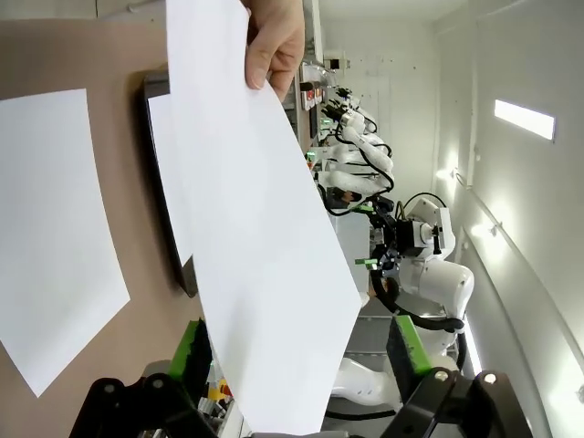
Prompt: What's the distance to the spot at (406,79) from the camera position (meters)? Just the number.
Response: 4.61

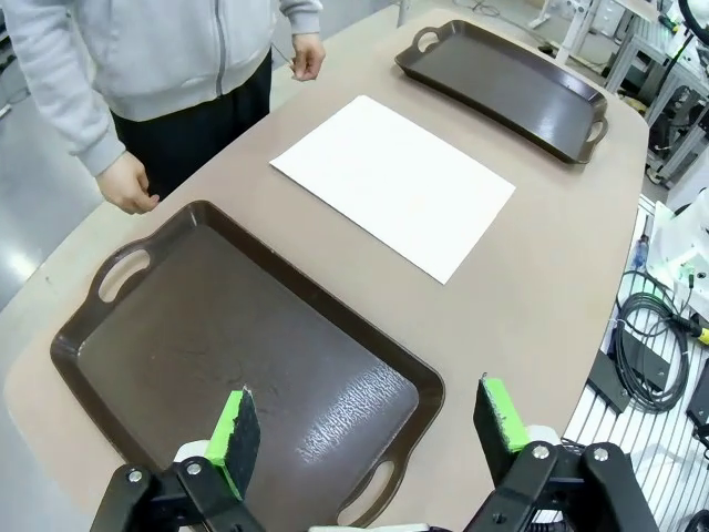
Prompt: What's the distance to the spot at (209,30) from the camera position (meters)? Just the number.
Response: 0.49

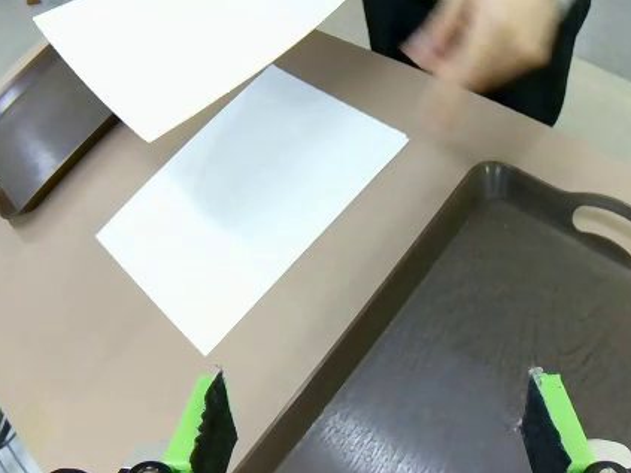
Prompt: What's the distance to the spot at (610,0) from the camera position (meters)? Just the number.
Response: 1.79

